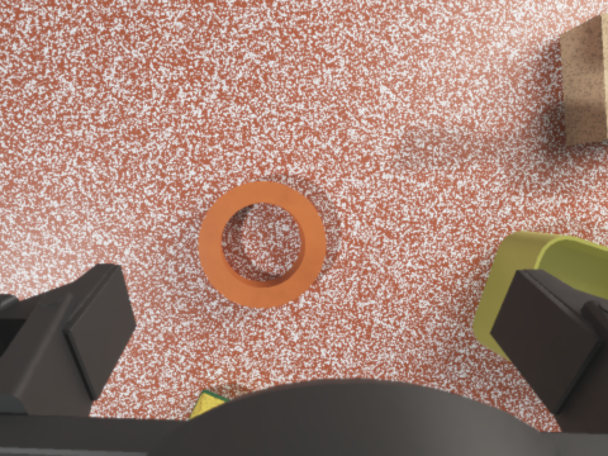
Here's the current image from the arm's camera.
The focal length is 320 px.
| point 417,242 depth from viewpoint (cm) | 34 |
| point 261,184 or point 541,129 in front | point 261,184 |
| camera range to point 153,281 (cm) | 29 |
| range to point 397,376 (cm) | 35 |
| depth at point 399,336 (cm) | 34 |
| point 494,167 depth (cm) | 35 |
| range point 153,281 to point 494,167 (cm) | 35 |
